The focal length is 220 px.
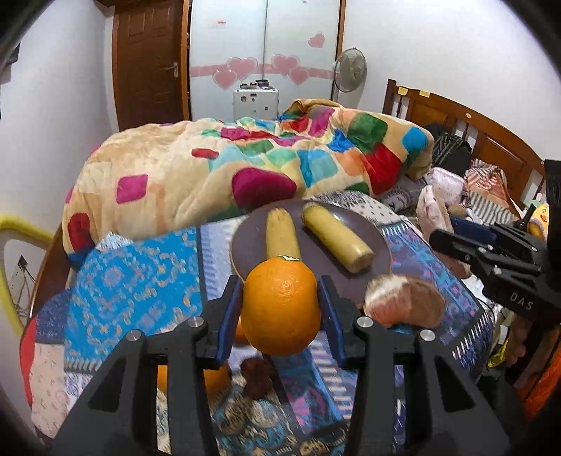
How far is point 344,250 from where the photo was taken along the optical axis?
0.227 metres

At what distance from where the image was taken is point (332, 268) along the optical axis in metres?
0.243

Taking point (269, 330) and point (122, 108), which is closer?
point (269, 330)

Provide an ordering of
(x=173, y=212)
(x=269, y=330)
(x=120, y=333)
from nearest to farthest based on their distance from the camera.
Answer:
(x=269, y=330) → (x=120, y=333) → (x=173, y=212)

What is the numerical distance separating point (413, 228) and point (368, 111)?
1757 millimetres

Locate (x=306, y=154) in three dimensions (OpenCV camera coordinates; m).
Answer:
(0.073, -0.209, 0.606)

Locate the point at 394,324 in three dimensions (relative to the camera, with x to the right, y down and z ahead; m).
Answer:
(0.118, 0.102, 0.185)

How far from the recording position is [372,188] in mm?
600

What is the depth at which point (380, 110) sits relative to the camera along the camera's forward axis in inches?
58.77

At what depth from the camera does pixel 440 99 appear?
91.4 cm

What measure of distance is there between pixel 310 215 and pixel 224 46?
6.492ft

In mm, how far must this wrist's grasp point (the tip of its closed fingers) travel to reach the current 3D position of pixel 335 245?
124

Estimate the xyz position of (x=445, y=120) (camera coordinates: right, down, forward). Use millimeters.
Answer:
(1038, -664, 943)

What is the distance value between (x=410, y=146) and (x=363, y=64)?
1.404 m

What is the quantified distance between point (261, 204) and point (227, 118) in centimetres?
169.7

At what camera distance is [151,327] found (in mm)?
175

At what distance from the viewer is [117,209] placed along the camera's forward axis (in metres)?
0.413

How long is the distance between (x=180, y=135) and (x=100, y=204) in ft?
1.419

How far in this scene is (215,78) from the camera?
153.7cm

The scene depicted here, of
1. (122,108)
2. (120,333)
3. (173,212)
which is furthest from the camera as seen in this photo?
(122,108)

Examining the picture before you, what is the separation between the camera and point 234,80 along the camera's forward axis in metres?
1.599

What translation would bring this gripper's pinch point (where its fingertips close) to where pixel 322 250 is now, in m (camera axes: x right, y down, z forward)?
(0.052, -0.004, 0.136)

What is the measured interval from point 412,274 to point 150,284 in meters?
0.329

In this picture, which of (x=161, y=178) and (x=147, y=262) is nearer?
(x=147, y=262)

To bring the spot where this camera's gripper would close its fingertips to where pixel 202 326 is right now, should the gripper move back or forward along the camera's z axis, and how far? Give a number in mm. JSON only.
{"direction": "back", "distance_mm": 59}

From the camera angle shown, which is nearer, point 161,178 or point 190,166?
point 161,178

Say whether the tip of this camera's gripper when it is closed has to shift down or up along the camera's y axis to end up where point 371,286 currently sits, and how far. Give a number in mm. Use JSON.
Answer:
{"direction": "down", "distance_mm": 21}
